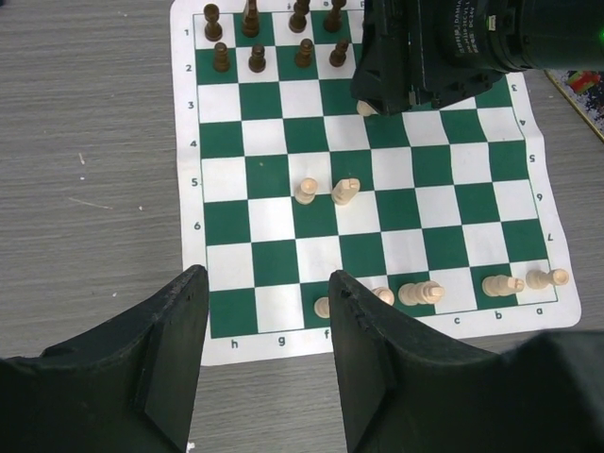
Input: What is the depth separation between the spot at 496,24 and the spot at 317,127, the farther of the two?
Output: 15.8 cm
Input: Distance, the spot at 508,117 to the spot at 317,127?
Output: 18.3 cm
Input: Depth-wise, which is further back, the spot at 241,403 or the spot at 508,117?
Output: the spot at 508,117
Input: Ranking the spot at 95,265 and the spot at 569,25 by distance from the camera, which comes out farther?
Output: the spot at 95,265
